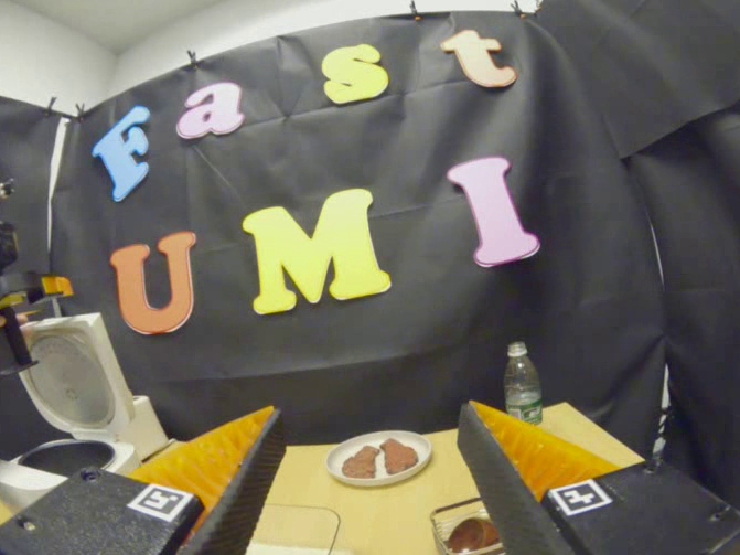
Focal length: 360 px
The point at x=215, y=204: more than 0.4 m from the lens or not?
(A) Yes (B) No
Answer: A
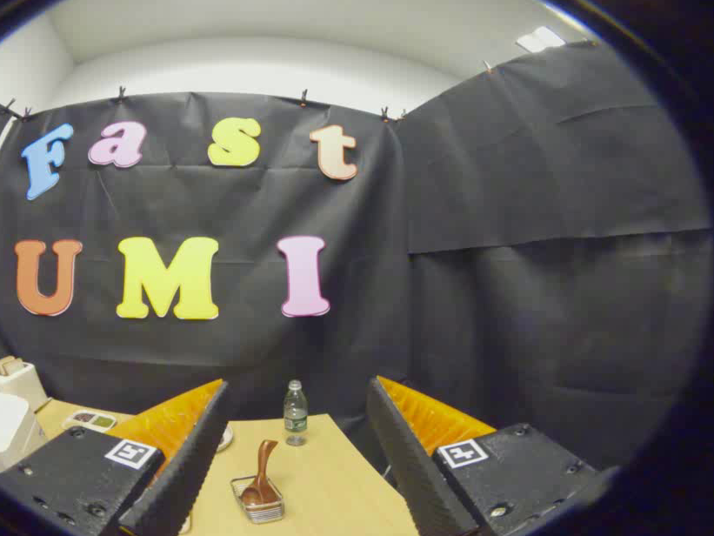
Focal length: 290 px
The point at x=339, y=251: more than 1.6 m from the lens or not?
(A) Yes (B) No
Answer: B
